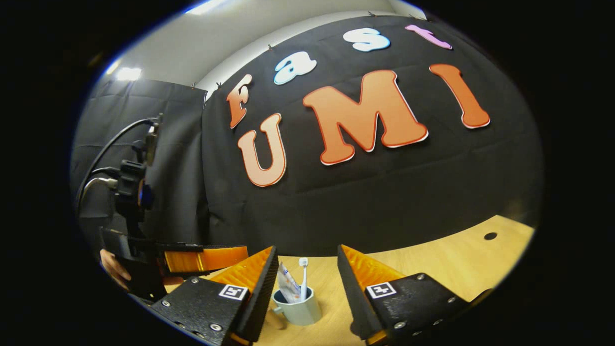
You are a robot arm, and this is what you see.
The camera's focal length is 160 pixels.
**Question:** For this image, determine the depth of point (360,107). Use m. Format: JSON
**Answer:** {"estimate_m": 0.471}

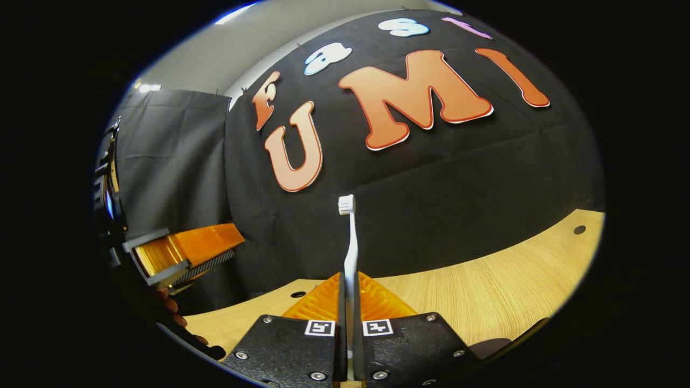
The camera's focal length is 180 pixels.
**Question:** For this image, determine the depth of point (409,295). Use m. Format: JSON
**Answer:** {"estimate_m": 0.329}

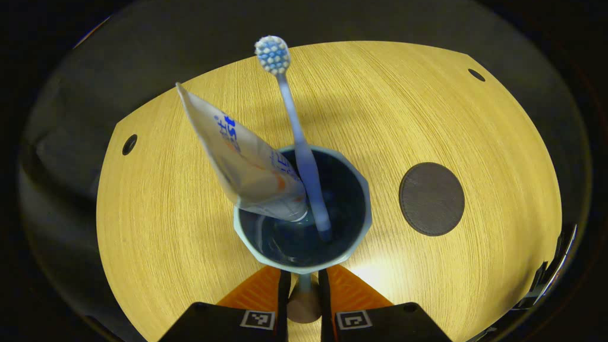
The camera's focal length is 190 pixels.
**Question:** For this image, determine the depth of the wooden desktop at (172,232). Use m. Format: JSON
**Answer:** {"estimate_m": 0.219}

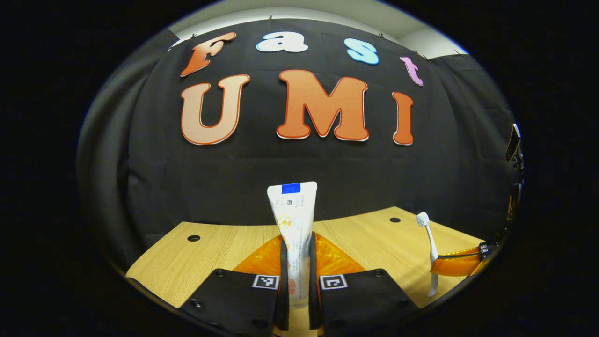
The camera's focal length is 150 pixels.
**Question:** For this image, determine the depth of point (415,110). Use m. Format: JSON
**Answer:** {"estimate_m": 0.596}

